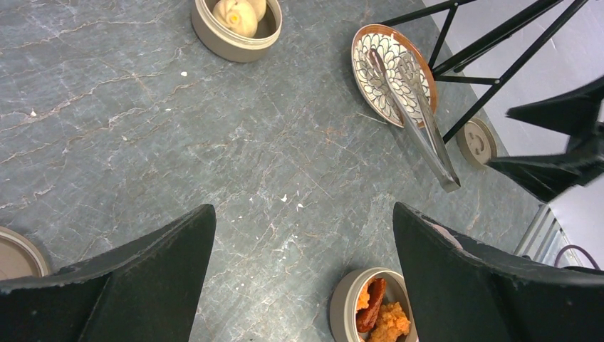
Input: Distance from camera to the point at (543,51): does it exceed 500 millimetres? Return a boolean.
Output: True
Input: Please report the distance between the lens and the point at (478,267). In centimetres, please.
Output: Around 7.5 centimetres.
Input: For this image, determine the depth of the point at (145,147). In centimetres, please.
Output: Around 34.0 centimetres.
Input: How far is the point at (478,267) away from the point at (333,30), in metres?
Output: Around 0.550 metres.
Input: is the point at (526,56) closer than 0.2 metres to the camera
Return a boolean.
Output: False
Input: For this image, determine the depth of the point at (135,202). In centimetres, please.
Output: Around 32.1 centimetres.
